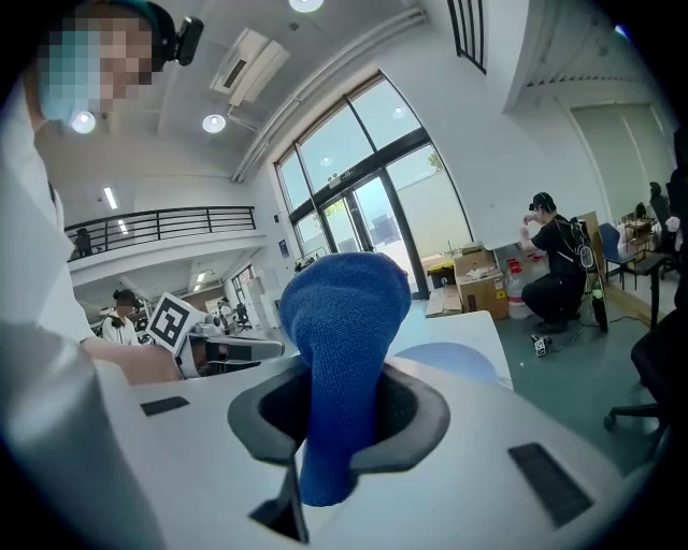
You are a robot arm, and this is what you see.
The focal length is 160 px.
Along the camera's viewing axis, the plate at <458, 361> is 0.28 m out.
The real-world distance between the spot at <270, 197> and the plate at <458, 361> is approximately 4.74 m.
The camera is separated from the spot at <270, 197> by 3.90 m.
